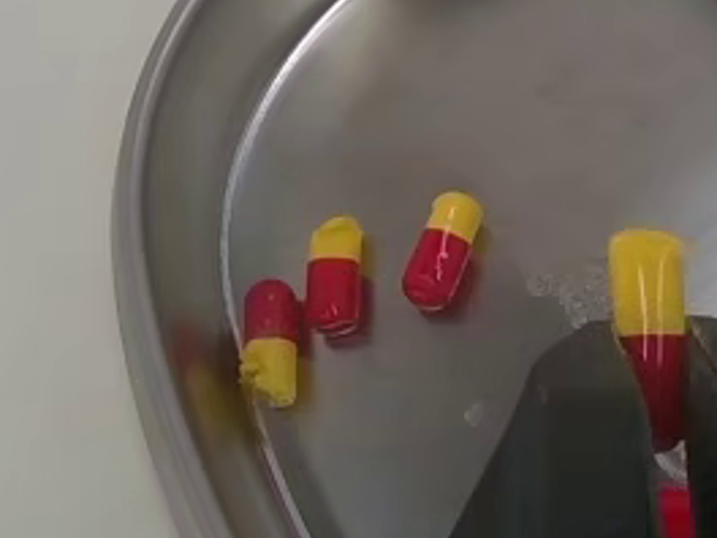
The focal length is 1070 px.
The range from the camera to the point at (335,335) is 16.0 cm.
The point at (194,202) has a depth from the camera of 16.5 cm.
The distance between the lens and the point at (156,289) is 15.1 cm.
